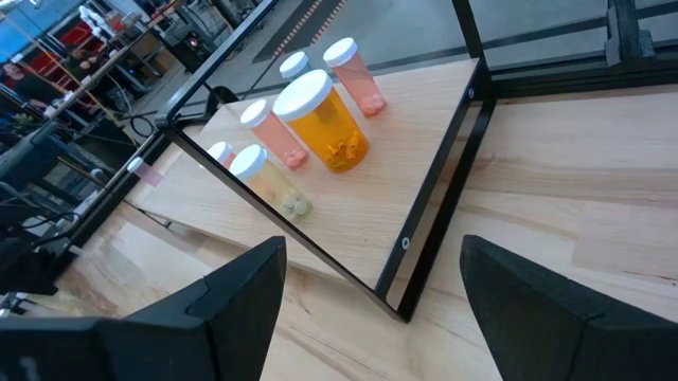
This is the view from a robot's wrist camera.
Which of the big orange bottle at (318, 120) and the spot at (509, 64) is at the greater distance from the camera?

The spot at (509, 64) is further.

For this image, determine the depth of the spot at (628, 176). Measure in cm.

About 19.6 cm from the camera.

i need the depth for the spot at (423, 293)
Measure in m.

Estimated at 0.224 m.

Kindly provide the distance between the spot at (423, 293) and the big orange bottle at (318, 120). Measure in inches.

~5.2 in

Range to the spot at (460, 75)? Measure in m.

Somewhere near 0.259 m.

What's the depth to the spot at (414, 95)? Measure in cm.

About 27.3 cm from the camera.

